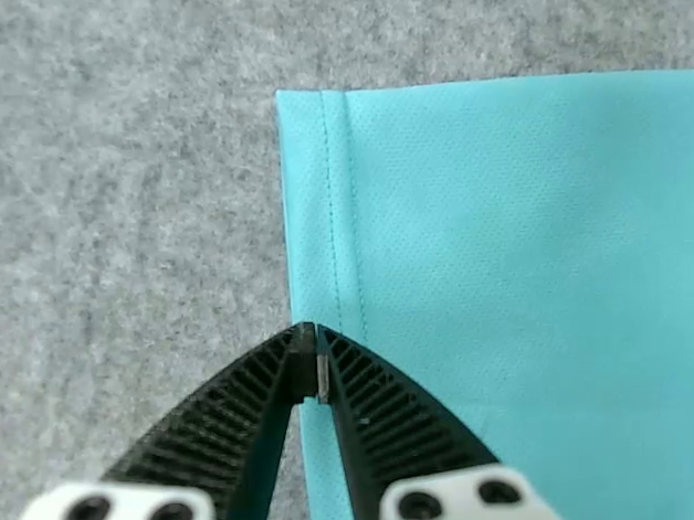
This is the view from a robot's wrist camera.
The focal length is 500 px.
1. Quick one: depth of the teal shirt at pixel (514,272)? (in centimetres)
Depth: 14.1cm.
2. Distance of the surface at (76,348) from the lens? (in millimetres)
Maybe 143mm.
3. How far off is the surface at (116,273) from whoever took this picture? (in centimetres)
It's 14.3cm away.
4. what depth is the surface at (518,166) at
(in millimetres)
Looks like 142mm.
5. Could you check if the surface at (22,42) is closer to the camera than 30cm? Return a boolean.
True
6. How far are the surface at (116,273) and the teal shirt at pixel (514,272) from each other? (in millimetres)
Just about 113mm.
